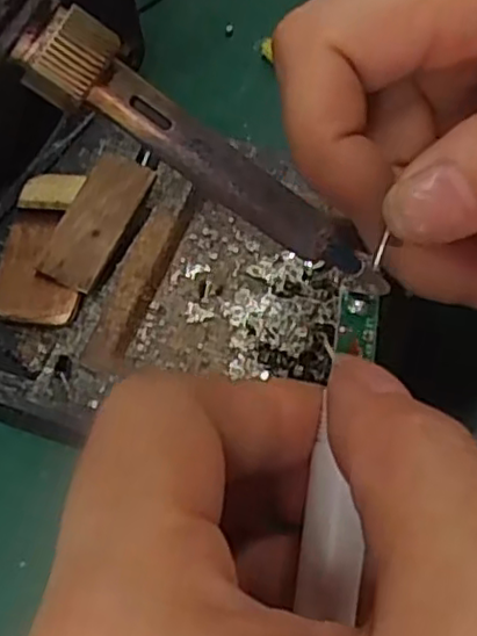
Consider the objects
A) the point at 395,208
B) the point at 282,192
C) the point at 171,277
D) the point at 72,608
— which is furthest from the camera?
the point at 171,277

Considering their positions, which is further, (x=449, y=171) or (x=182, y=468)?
(x=449, y=171)

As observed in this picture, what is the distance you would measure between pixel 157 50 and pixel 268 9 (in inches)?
1.84

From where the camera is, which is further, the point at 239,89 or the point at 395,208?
the point at 239,89

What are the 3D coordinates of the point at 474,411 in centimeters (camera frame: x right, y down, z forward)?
(6.4, 2.5, 20.5)

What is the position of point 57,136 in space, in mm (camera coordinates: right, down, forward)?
(-57, -57, 235)

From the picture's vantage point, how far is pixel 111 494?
0.101 meters

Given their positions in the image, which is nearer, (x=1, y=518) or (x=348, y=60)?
(x=348, y=60)

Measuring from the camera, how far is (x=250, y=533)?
148 millimetres

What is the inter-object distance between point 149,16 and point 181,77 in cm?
3.7

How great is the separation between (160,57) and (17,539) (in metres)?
0.161

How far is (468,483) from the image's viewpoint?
107 millimetres

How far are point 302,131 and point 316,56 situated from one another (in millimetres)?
14

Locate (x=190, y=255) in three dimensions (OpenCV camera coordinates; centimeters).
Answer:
(-1.4, -1.9, 22.7)

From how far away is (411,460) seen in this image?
0.358 ft

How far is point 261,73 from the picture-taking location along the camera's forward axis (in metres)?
0.262

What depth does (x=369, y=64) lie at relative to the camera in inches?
5.36

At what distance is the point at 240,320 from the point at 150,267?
0.030m

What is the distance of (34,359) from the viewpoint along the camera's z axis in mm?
206

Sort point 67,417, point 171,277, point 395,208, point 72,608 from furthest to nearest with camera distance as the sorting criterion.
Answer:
1. point 171,277
2. point 67,417
3. point 395,208
4. point 72,608

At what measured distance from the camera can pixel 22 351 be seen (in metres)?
0.206

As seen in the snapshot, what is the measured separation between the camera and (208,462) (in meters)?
0.112
